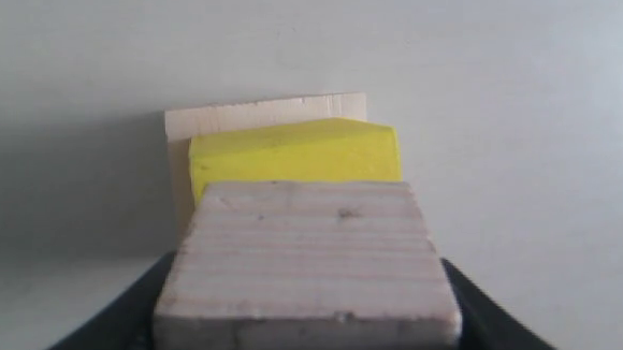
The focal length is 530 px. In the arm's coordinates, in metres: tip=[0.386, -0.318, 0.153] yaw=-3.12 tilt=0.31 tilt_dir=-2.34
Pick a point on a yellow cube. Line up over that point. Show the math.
Yellow cube: at (333, 149)
Going straight down, the gripper lands at: (240, 167)
Error right in the picture: about 0.014 m
Error up in the picture: about 0.029 m
Picture right, in the arm's axes = (cos(yaw), sin(yaw)) = (cos(-3.12), sin(-3.12)) = (-1.000, -0.022)
Picture up, in the arm's axes = (-sin(yaw), cos(yaw)) = (0.022, -1.000)
Move = error right * picture right + error up * picture up = 0.014 * (-1.000, -0.022) + 0.029 * (0.022, -1.000) = (-0.013, -0.029) m
Target = tip + move = (0.386, -0.318) + (-0.013, -0.029) = (0.373, -0.347) m
Length of the move = sqrt((-0.013)^2 + (-0.029)^2) = 0.032 m
Lined up to begin with (within 0.02 m)? 0.032 >= 0.02, so no
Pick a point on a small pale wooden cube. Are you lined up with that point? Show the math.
Small pale wooden cube: at (309, 317)
Going straight down, the gripper lands at: (240, 167)
Error right in the picture: about -0.010 m, after correcting for the viewing angle (in raw pixels, the point is right of the landing spot)
Error up in the picture: about 0.014 m, after correcting for the viewing angle (in raw pixels, the point is below the landing spot)
Picture right, in the arm's axes = (cos(yaw), sin(yaw)) = (cos(-3.12), sin(-3.12)) = (-1.000, -0.022)
Picture up, in the arm's axes = (-sin(yaw), cos(yaw)) = (0.022, -1.000)
Move = error right * picture right + error up * picture up = -0.010 * (-1.000, -0.022) + 0.014 * (0.022, -1.000) = (0.010, -0.014) m
Target = tip + move = (0.386, -0.318) + (0.010, -0.014) = (0.396, -0.332) m
Length of the move = sqrt(0.010^2 + (-0.014)^2) = 0.017 m
Lined up (within 0.02 m)? 0.017 < 0.02, so yes
